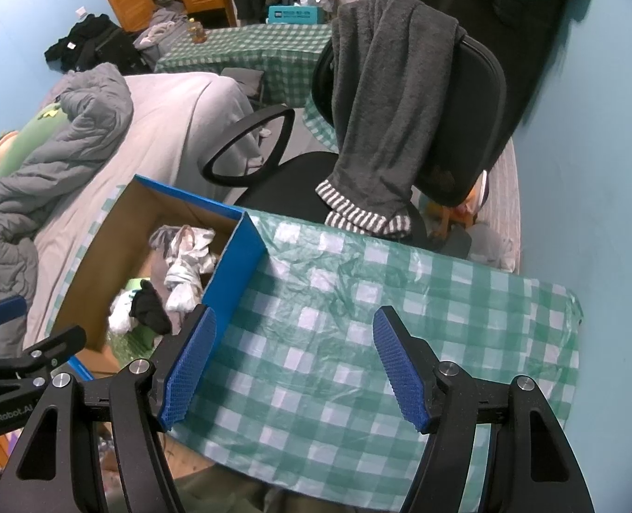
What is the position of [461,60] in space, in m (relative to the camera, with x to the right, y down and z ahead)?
(0.269, -0.341, 0.376)

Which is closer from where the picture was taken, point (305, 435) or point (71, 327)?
point (71, 327)

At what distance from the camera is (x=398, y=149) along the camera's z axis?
1.875ft

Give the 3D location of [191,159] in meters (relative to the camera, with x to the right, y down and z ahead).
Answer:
(-0.465, -0.362, 0.965)

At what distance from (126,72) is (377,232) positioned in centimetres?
188.1

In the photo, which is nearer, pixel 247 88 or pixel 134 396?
pixel 134 396

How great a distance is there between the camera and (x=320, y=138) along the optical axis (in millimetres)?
1400

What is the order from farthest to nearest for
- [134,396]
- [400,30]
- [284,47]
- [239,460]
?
[284,47], [400,30], [239,460], [134,396]

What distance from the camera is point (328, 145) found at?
137.7 cm

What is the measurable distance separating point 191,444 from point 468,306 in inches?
17.73

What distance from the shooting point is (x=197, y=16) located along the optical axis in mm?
1595

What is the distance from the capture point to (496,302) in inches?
14.67

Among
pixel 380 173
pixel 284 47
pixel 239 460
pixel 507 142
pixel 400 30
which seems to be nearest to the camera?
pixel 239 460

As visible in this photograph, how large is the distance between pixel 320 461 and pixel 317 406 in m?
0.08

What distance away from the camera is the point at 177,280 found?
31.4cm

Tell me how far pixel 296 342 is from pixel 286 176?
1.641ft

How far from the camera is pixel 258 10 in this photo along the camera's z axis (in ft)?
4.69

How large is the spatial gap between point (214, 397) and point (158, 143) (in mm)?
922

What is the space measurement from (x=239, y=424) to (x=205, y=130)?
3.379 ft

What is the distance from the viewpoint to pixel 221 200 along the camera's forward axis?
3.838 feet

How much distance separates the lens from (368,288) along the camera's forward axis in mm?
398

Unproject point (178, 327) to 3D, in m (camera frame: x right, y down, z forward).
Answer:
(-0.167, 0.090, 0.316)
